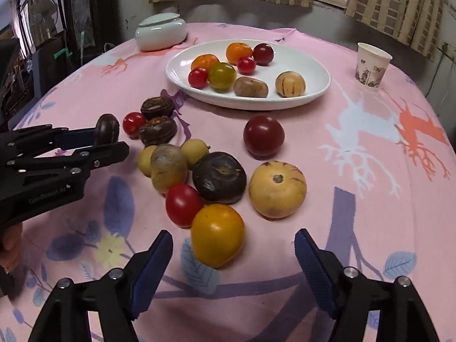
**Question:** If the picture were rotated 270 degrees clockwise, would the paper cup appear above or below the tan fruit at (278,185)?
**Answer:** Above

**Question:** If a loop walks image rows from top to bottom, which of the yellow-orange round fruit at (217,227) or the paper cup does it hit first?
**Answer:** The paper cup

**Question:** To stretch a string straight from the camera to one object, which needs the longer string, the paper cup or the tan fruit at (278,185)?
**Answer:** The paper cup

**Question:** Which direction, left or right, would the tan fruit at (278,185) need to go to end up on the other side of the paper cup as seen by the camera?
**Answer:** Right

